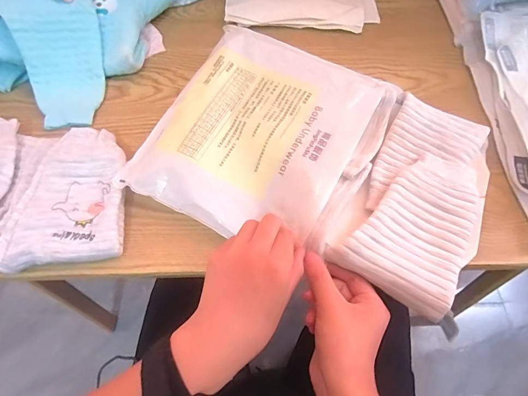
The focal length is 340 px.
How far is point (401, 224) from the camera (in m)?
0.369
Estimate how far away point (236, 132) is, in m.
0.397
